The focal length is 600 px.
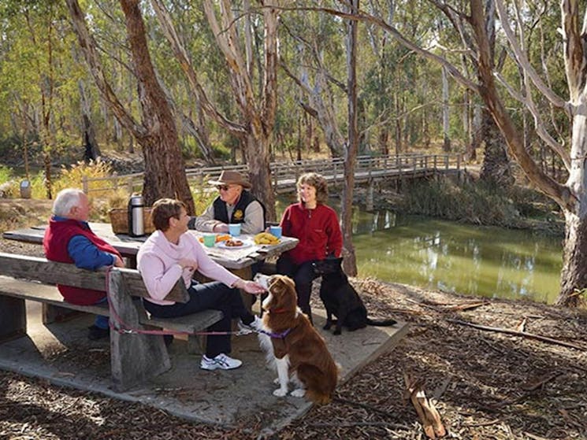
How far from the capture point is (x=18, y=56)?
604 inches

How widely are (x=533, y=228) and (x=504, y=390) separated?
1567 centimetres

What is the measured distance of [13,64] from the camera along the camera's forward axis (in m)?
15.6

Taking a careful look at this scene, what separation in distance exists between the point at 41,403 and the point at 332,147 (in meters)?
22.2

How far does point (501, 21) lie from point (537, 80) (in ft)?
2.95

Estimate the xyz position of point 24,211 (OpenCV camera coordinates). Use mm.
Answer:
(-5306, -171, 11812)

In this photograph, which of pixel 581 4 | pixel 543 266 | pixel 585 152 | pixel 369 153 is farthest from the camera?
pixel 369 153

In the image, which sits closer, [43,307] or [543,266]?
[43,307]

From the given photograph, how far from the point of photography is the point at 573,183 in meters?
6.68

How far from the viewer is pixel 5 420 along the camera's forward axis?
123 inches

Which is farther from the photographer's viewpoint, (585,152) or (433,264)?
(433,264)

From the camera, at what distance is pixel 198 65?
27812 mm

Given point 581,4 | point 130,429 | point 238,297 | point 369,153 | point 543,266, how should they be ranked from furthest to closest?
point 369,153, point 581,4, point 543,266, point 238,297, point 130,429

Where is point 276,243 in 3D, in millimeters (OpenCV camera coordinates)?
(-119, 169, 4285)

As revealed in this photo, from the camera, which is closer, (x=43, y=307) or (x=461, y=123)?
(x=43, y=307)

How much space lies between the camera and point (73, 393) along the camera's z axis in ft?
11.2

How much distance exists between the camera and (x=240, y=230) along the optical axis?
4715 millimetres

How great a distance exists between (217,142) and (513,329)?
31756mm

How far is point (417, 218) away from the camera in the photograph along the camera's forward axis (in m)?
20.4

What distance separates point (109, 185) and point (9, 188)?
2.58m

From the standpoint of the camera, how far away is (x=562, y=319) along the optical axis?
5.29m

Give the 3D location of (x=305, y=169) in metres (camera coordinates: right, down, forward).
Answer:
(0.41, -1.77, 20.97)

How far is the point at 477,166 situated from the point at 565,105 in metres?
20.9
